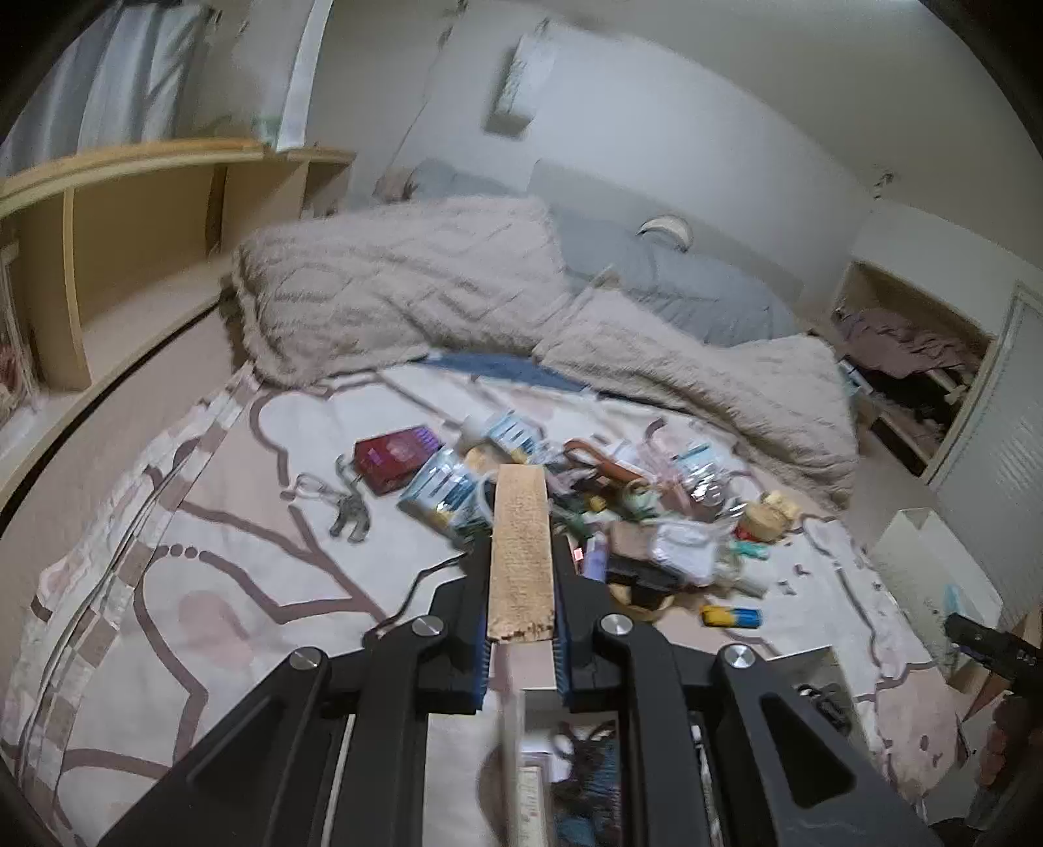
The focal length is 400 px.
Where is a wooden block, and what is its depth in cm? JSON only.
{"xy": [523, 574], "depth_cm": 10.3}
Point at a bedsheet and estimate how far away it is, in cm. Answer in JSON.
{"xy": [204, 571], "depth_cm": 21.1}
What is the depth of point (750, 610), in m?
0.334
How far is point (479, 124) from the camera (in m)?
0.901
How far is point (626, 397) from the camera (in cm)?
62.7
